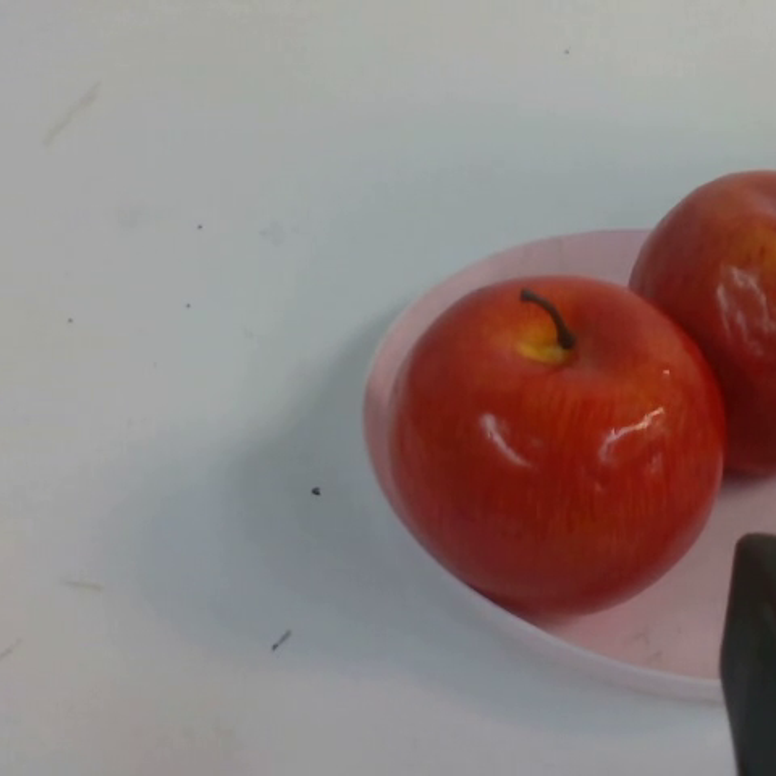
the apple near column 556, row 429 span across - 75 millimeters
